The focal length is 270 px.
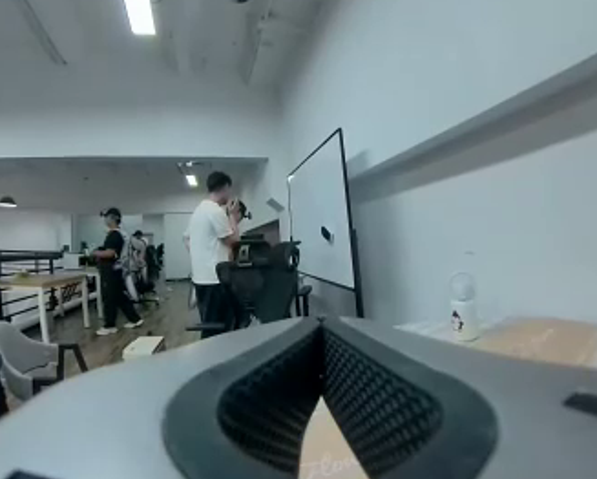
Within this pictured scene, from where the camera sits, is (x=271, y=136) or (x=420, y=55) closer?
(x=420, y=55)

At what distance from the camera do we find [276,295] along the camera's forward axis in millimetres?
1562

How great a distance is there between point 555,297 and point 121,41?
4.179 metres

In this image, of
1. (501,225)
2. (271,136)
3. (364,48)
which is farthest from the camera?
(271,136)

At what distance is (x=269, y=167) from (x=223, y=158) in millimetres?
562

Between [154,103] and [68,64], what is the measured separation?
54.02 inches

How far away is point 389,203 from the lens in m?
1.608

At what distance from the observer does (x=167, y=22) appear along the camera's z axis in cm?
208.4

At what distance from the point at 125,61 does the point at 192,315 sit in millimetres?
3809

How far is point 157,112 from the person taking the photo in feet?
9.345

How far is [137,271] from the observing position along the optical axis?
4.841m

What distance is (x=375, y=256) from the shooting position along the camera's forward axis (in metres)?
1.842

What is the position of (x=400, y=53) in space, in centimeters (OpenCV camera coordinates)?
(50.5, -89.6, 109.4)

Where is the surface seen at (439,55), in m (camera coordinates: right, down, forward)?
(0.590, -0.745, 0.892)

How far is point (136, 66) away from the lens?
106.88 inches

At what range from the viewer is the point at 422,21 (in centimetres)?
91.4

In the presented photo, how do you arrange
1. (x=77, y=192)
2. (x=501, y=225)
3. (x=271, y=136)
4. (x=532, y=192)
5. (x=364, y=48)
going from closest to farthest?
(x=532, y=192) < (x=501, y=225) < (x=364, y=48) < (x=271, y=136) < (x=77, y=192)

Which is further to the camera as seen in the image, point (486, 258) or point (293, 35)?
point (293, 35)

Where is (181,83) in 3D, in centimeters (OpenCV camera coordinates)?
(-147.5, -185.6, 288.3)

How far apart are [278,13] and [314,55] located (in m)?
0.540

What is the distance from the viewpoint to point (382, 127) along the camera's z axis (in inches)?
52.83

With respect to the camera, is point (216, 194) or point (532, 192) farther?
point (216, 194)

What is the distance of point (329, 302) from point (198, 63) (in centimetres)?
309.4
